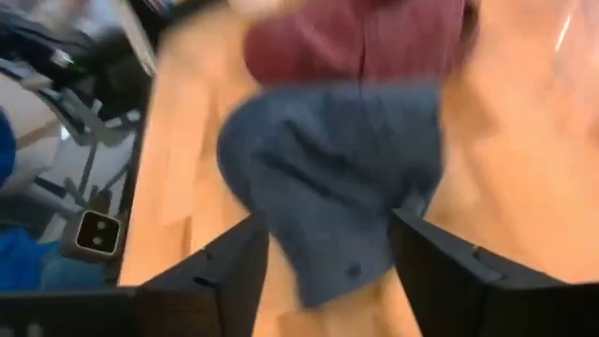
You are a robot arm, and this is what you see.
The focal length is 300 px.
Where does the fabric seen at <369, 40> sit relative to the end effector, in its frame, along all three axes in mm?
right by 48 mm; up by 69 mm; forward by 203 mm
